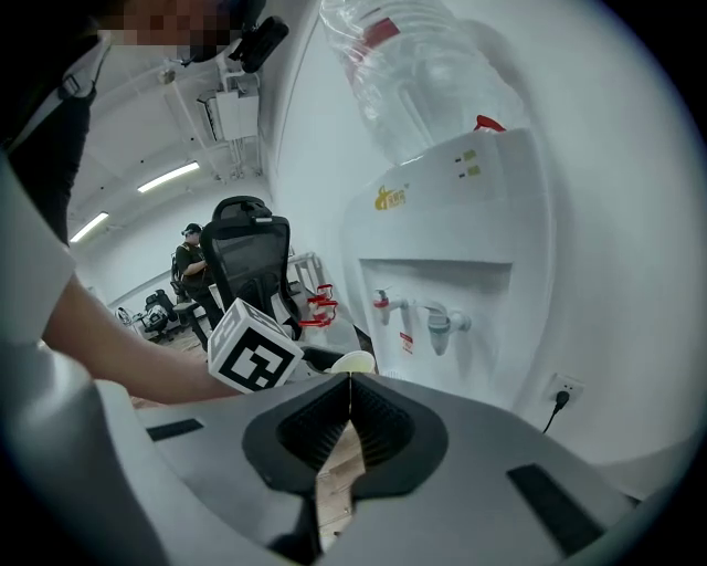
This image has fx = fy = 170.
What's the length of the vector from the spot at pixel x=340, y=342 to the spot at pixel x=235, y=310?
[A] 28.4 cm
[B] 102.2 cm
[C] 53.9 cm
[D] 15.0 cm
Answer: C
Depth order question: does the spot at pixel x=235, y=310 come after the spot at pixel x=355, y=336 going away from the camera?
[A] Yes
[B] No
Answer: B
Check: the spot at pixel x=340, y=342 nearer than 30 cm to camera?
[A] No
[B] Yes
Answer: A
Next: the spot at pixel x=221, y=161 or the spot at pixel x=370, y=304, which is closer to the camera?
[A] the spot at pixel x=370, y=304
[B] the spot at pixel x=221, y=161
Answer: A
If I'm looking through this camera, how far away is the spot at pixel x=421, y=339?
[A] 25.5 cm
[B] 50.7 cm
[C] 100.5 cm
Answer: A
